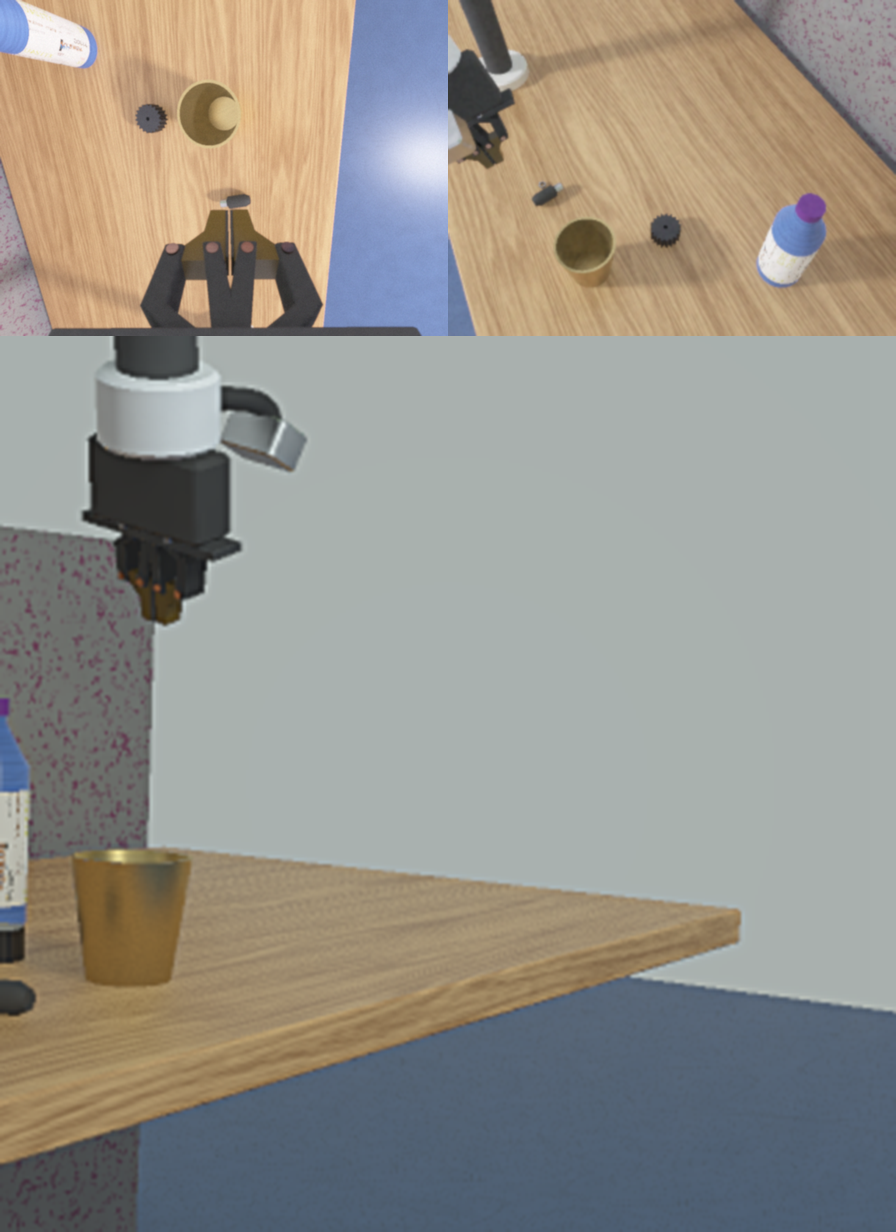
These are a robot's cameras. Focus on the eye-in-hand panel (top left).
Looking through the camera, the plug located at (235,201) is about 324 mm away.
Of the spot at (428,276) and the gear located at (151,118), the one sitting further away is the spot at (428,276).
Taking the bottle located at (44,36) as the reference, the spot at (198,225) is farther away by 110 mm.
